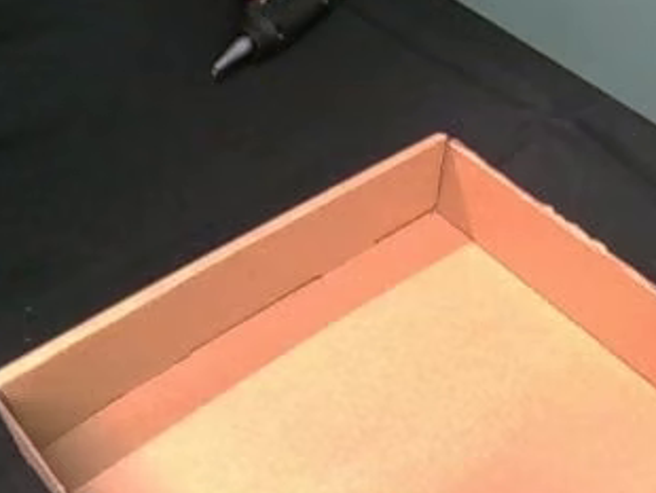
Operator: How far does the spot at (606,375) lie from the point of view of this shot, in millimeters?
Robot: 315
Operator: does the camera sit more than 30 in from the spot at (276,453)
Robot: No.
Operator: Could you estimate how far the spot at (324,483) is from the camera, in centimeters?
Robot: 27.9
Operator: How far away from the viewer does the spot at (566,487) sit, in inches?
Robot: 11.1
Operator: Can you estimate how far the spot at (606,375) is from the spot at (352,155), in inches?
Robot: 6.1
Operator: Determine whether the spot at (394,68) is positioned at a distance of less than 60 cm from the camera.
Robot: Yes.
